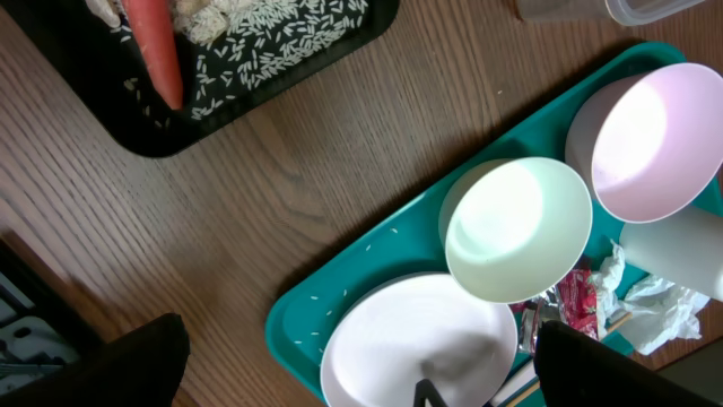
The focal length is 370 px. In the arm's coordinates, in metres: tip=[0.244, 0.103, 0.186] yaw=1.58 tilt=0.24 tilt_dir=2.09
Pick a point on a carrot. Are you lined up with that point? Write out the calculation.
Carrot: pixel (156, 49)
Where the gripper would land: (308, 164)
Error right in the image ≈ -0.086 m
Error up in the image ≈ 0.077 m
Image right, in the arm's axes = (cos(yaw), sin(yaw)) = (cos(1.58), sin(1.58)) = (-0.009, 1.000)
Image up, in the arm's axes = (-sin(yaw), cos(yaw)) = (-1.000, -0.009)
Move = error right × image right + error up × image up = -0.086 × (-0.009, 1.000) + 0.077 × (-1.000, -0.009) = (-0.076, -0.087) m
Goal = tip + move = (0.244, 0.103) + (-0.076, -0.087) = (0.168, 0.016) m
Distance to move = √((-0.076)² + (-0.087)²) = 0.116 m
Lined up (within 0.02 m)? 0.116 ≥ 0.02, so no
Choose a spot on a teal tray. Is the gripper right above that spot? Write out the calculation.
Teal tray: pixel (398, 250)
Where the gripper would land: (308, 164)
Error right in the image ≈ 0.071 m
Error up in the image ≈ -0.076 m
Image right, in the arm's axes = (cos(yaw), sin(yaw)) = (cos(1.58), sin(1.58)) = (-0.009, 1.000)
Image up, in the arm's axes = (-sin(yaw), cos(yaw)) = (-1.000, -0.009)
Move = error right × image right + error up × image up = 0.071 × (-0.009, 1.000) + (-0.076) × (-1.000, -0.009) = (0.075, 0.072) m
Goal = tip + move = (0.244, 0.103) + (0.075, 0.072) = (0.319, 0.175) m
Distance to move = √(0.075² + 0.072²) = 0.104 m
Lined up (within 0.02 m)? 0.104 ≥ 0.02, so no
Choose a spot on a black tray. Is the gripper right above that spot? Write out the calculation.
Black tray: pixel (96, 62)
Where the gripper would land: (308, 164)
Error right in the image ≈ -0.126 m
Error up in the image ≈ 0.070 m
Image right, in the arm's axes = (cos(yaw), sin(yaw)) = (cos(1.58), sin(1.58)) = (-0.009, 1.000)
Image up, in the arm's axes = (-sin(yaw), cos(yaw)) = (-1.000, -0.009)
Move = error right × image right + error up × image up = -0.126 × (-0.009, 1.000) + 0.070 × (-1.000, -0.009) = (-0.069, -0.127) m
Goal = tip + move = (0.244, 0.103) + (-0.069, -0.127) = (0.175, -0.024) m
Distance to move = √((-0.069)² + (-0.127)²) = 0.145 m
Lined up (within 0.02 m)? 0.145 ≥ 0.02, so no
